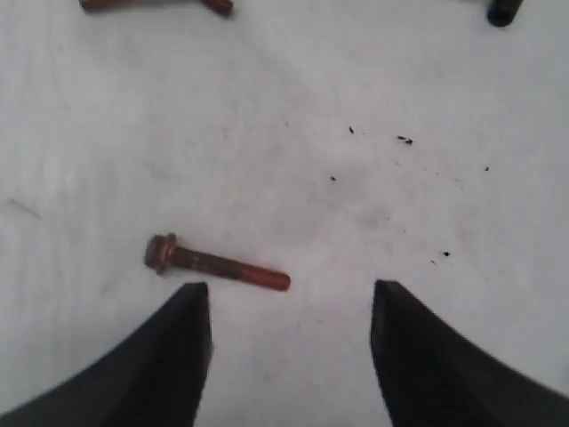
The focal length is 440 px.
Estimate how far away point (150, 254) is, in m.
0.21
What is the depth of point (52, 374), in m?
0.20
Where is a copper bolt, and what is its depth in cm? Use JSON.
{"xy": [216, 263], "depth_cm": 22.2}
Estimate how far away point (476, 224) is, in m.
0.30
